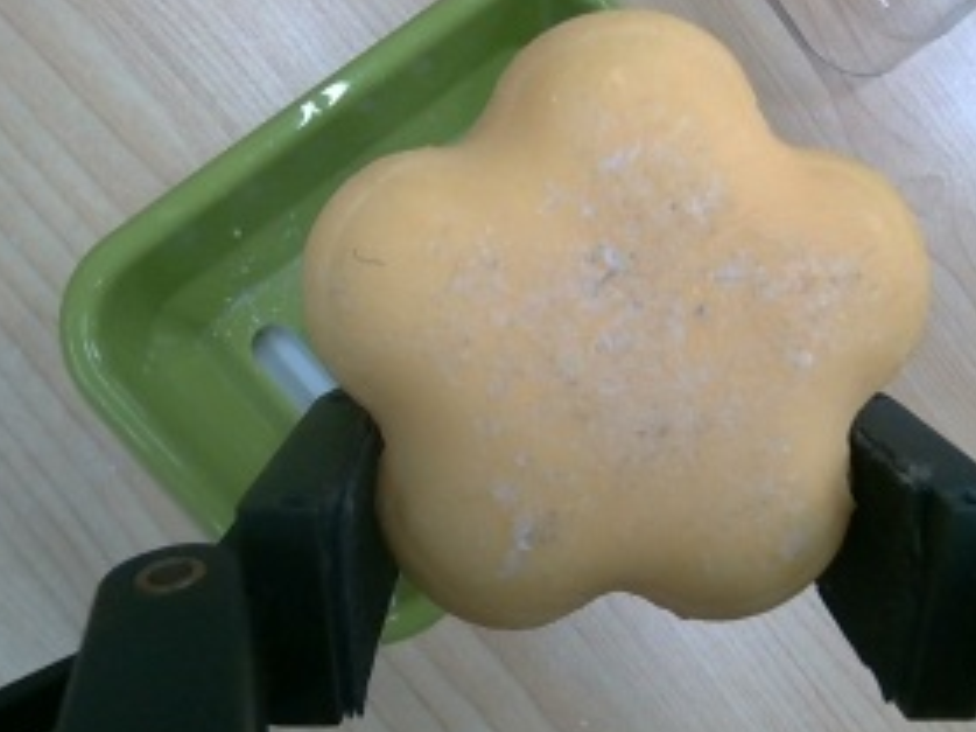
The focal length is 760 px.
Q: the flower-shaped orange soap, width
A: 60 mm.
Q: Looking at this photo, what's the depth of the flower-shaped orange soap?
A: 71 mm.
